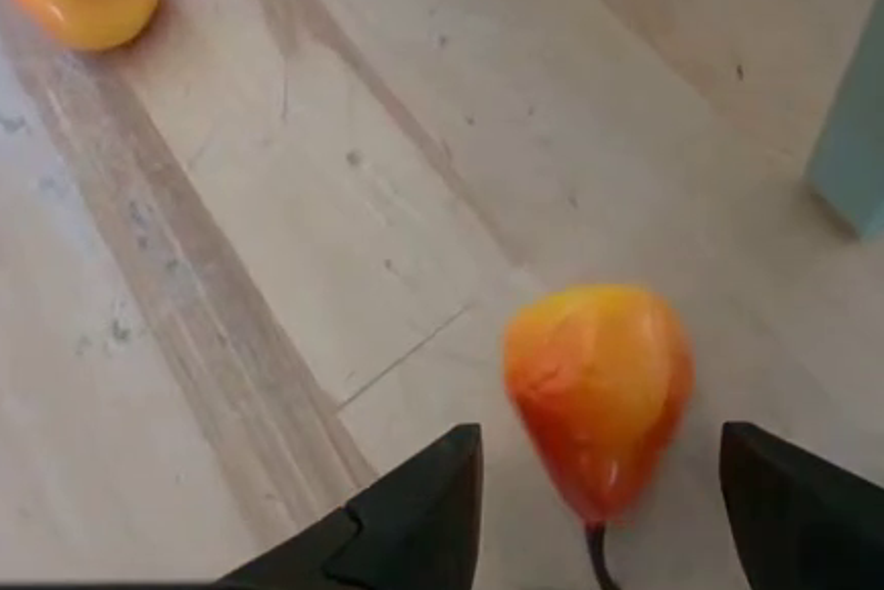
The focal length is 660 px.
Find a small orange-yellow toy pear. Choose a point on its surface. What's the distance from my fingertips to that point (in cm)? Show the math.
Where the fingertips would meet: pixel (599, 449), depth ≈ 10.9 cm
Small orange-yellow toy pear: pixel (593, 392), depth ≈ 10.0 cm
Forward = object depth - fingertip depth = 10.0 - 10.9 = -0.9 cm
Right of the fingertips ≈ -0.2 cm
Down from the fingertips ≈ -1.0 cm
Straight-line distance = sqrt(forward^2 + right^2 + down^2) = sqrt((-0.9)^2 + (-0.2)^2 + (-1.0)^2) = 1.4 cm
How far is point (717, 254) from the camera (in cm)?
12.1
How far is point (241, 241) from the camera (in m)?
0.138
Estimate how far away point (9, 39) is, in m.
0.162
